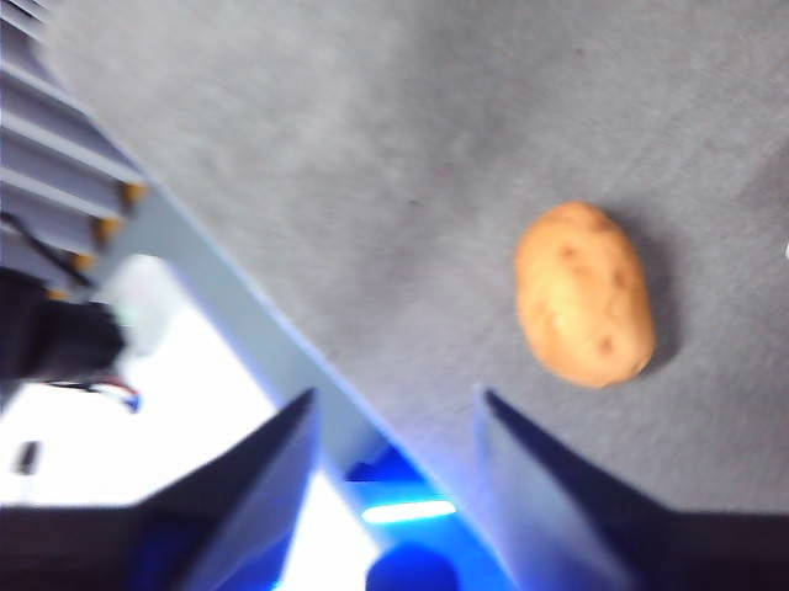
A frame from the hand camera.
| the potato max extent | 0.09 meters. |
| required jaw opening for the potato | 0.06 meters. |
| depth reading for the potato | 0.26 meters. |
